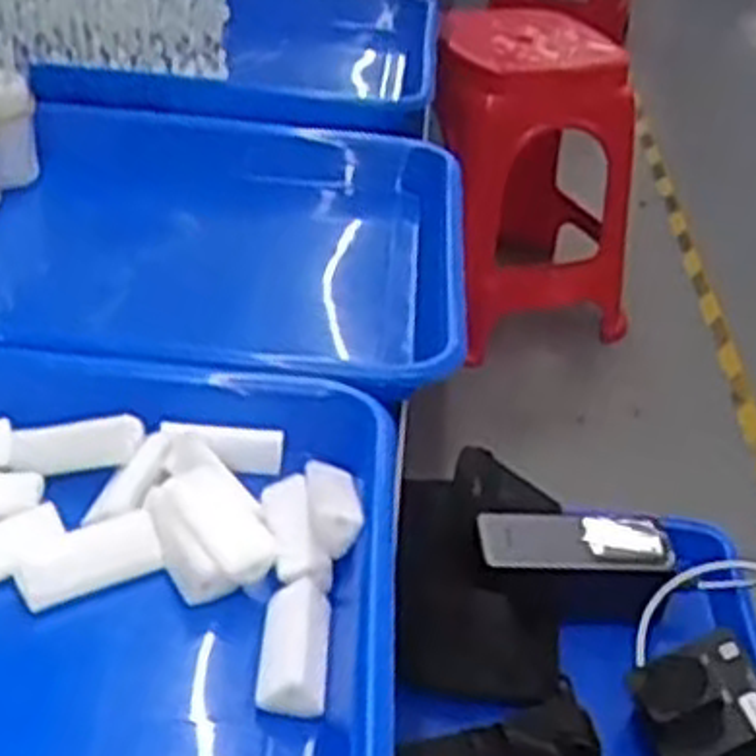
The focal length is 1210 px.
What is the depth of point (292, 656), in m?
0.371
